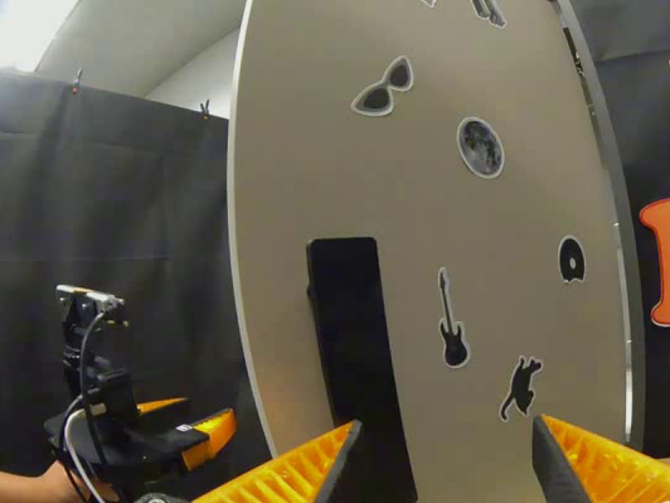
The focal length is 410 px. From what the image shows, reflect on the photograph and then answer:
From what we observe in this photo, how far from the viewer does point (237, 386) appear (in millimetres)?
988

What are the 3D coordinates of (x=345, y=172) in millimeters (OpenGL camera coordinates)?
(4, 43, -193)

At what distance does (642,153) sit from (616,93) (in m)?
0.162

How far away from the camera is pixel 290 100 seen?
0.181 metres

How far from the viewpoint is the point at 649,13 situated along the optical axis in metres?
0.552

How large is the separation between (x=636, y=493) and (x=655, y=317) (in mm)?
747

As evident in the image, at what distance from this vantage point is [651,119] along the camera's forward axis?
58.3 centimetres

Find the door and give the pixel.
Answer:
[448, 281]

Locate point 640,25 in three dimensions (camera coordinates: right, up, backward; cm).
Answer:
(64.0, 58.9, -57.2)

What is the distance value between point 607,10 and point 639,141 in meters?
0.398

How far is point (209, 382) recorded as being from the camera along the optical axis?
1.004 m

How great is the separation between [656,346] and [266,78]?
2.740ft

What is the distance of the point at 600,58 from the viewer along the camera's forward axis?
646mm

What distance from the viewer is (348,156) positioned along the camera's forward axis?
195mm

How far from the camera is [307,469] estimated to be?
11.5 cm
